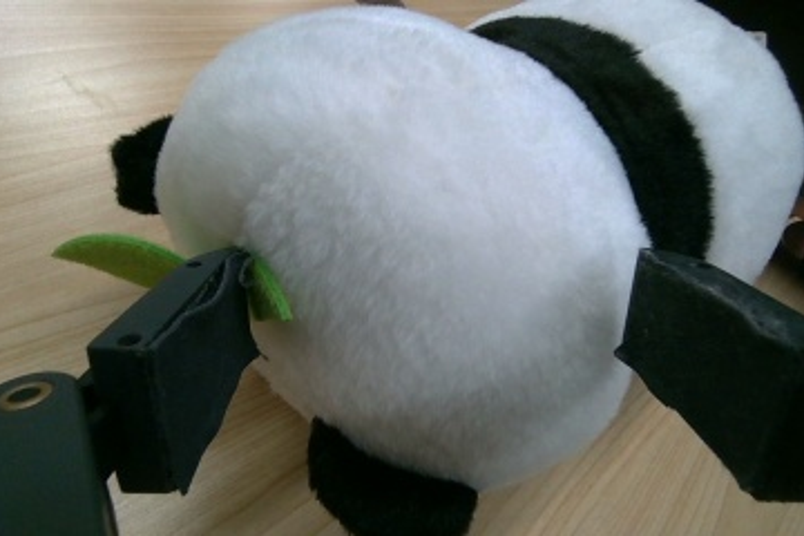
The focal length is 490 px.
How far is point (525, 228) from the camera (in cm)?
10.9
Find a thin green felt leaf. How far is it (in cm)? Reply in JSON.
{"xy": [264, 293], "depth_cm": 9.6}
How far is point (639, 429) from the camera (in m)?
0.21
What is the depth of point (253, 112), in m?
0.11
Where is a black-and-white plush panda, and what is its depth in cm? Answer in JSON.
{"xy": [445, 168], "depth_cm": 10.8}
